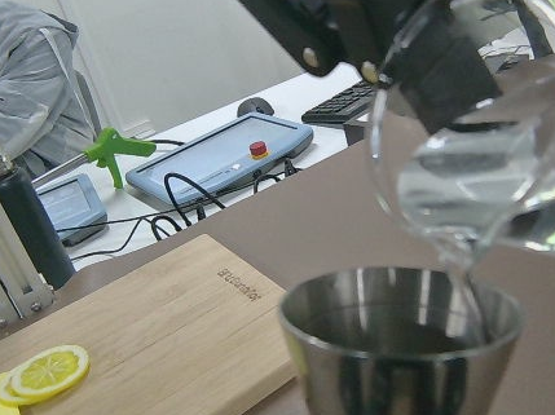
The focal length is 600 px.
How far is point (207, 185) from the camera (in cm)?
97.7
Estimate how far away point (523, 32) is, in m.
0.111
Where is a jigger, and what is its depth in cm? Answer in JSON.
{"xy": [400, 365], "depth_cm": 9.5}
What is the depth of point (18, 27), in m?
1.234
